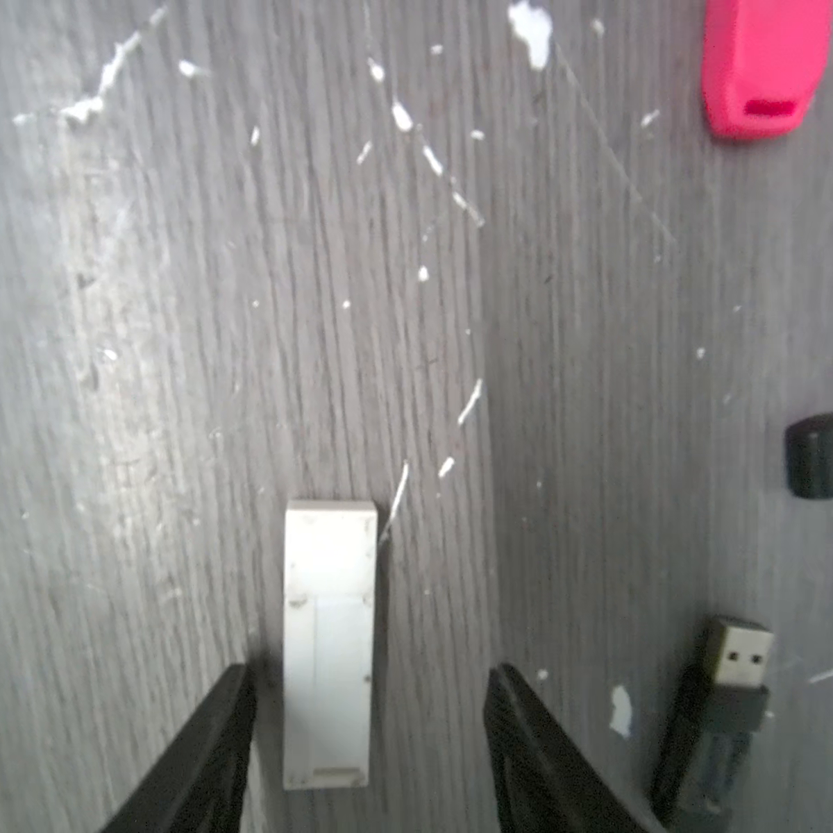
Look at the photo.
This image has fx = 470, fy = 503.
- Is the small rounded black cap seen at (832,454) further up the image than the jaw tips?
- yep
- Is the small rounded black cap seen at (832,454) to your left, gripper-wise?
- nope
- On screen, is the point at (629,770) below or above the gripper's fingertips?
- below
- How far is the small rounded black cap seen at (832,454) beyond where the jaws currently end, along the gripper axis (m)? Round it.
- 0.02m
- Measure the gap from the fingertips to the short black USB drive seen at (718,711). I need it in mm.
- 75mm
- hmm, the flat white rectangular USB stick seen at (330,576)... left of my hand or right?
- left
